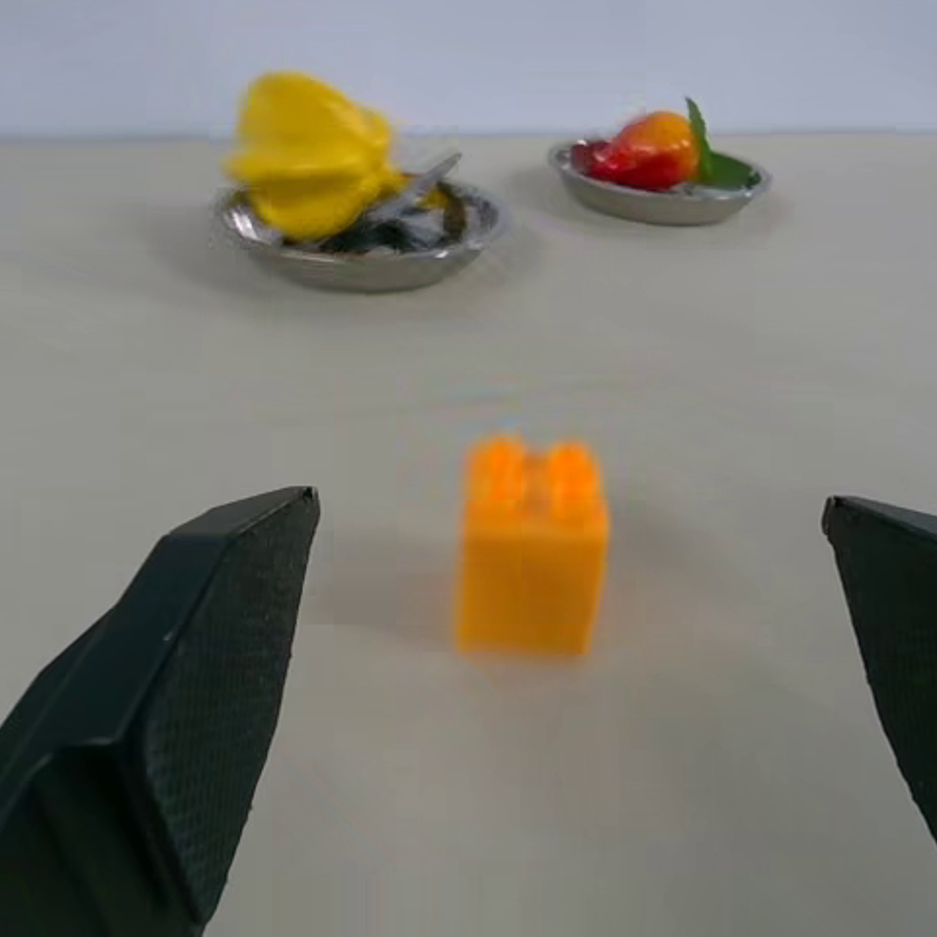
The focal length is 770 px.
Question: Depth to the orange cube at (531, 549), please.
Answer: 0.180 m

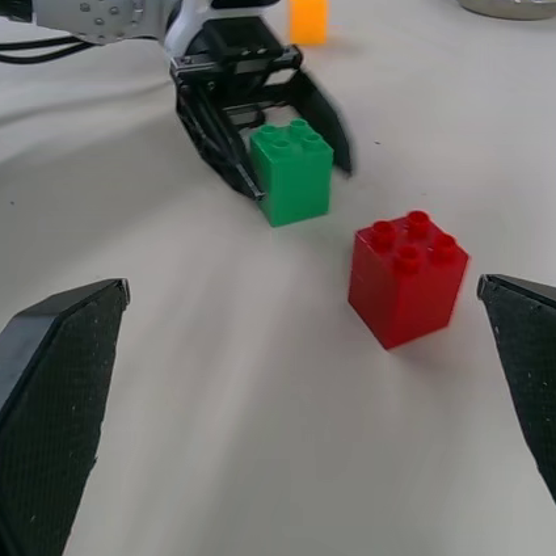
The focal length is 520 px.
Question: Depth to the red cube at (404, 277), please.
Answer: 0.184 m

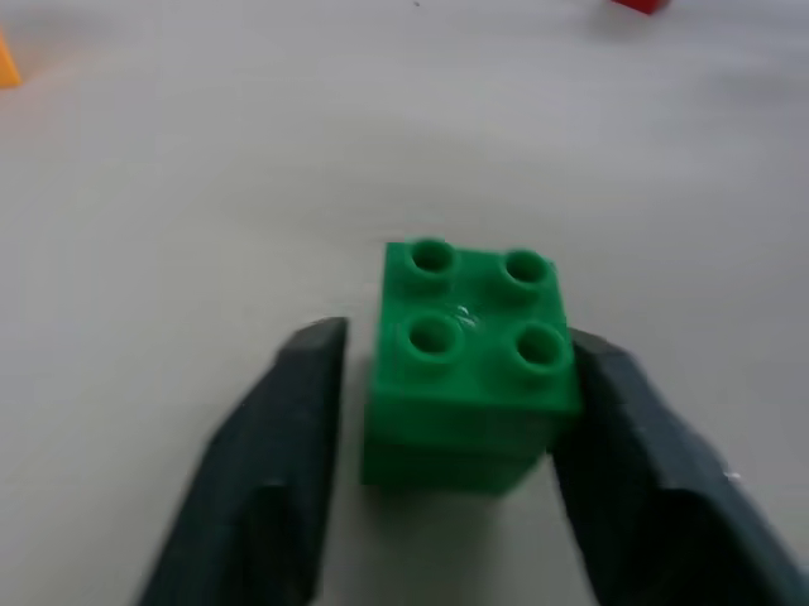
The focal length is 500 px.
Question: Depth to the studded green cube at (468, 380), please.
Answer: 0.076 m

